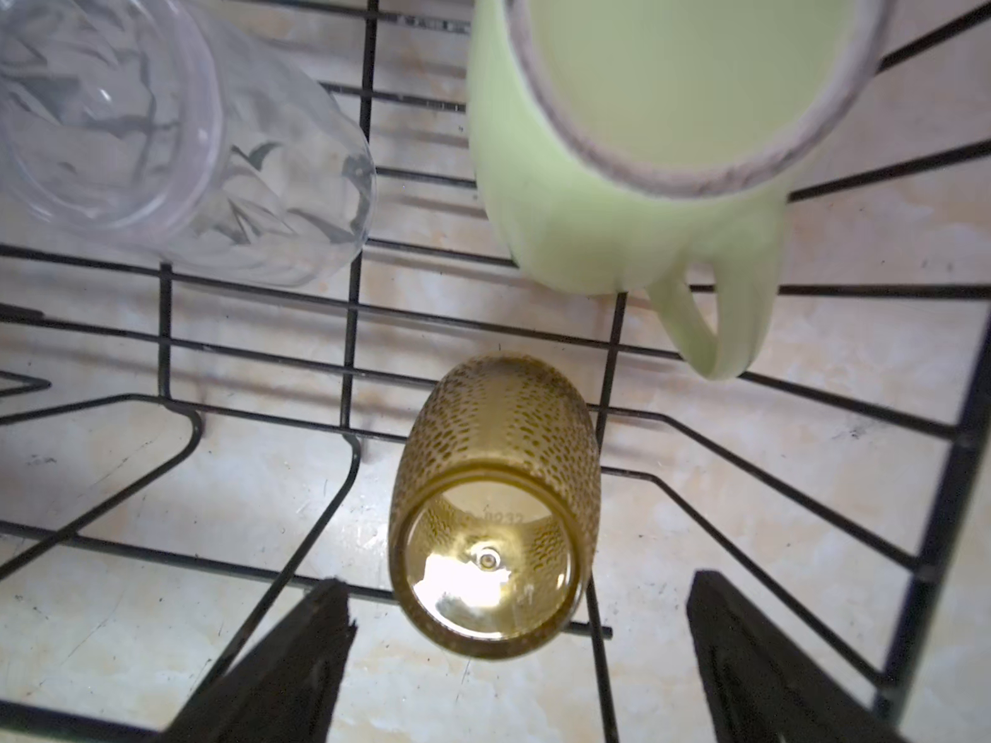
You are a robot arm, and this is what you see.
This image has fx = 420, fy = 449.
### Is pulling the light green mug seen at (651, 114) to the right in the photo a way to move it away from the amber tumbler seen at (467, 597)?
Yes.

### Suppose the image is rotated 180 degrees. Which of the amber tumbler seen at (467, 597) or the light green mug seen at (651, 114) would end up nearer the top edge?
The amber tumbler.

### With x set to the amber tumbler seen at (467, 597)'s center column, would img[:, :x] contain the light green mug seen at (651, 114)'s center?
No.

